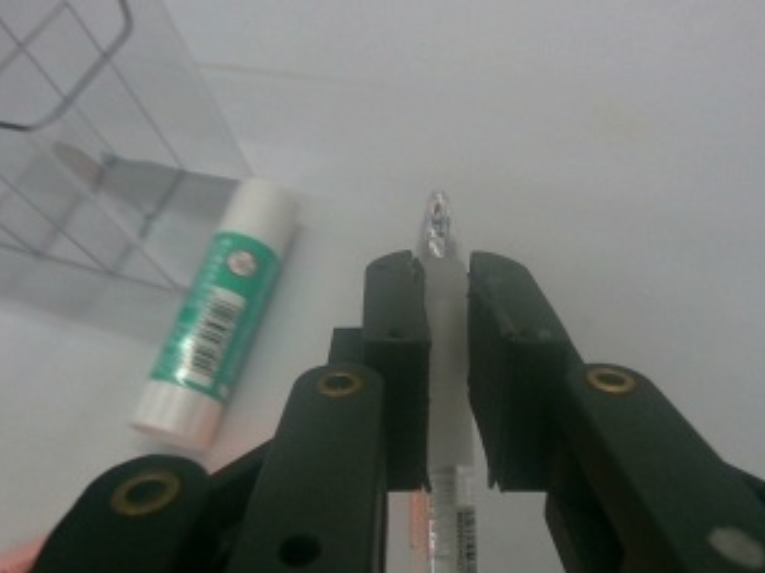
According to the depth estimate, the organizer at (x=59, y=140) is 14.3 cm from the camera.
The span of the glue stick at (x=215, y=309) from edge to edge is 2.5 cm.
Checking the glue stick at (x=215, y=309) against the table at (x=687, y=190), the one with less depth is the glue stick.
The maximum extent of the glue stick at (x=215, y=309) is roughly 9.6 cm.
